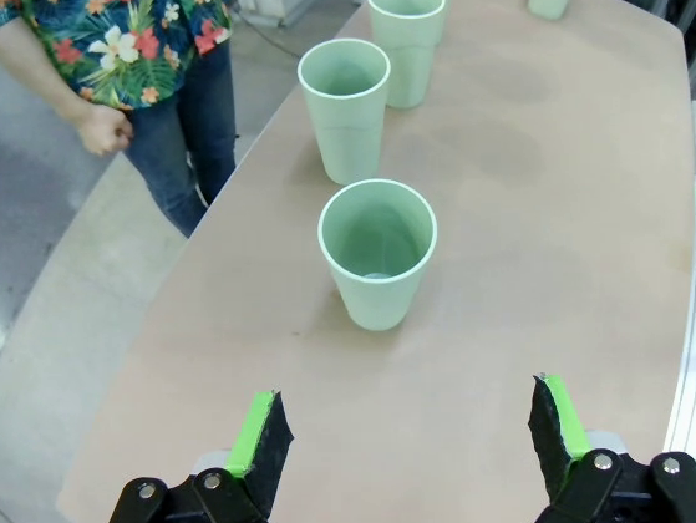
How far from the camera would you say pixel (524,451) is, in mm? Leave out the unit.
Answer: 401
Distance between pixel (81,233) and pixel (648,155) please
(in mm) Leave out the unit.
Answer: 1865
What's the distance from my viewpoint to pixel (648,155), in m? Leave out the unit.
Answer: 0.544
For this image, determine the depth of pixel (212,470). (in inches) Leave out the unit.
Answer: 3.8
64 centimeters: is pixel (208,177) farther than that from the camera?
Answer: yes
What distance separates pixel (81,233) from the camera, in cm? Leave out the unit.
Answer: 161.9
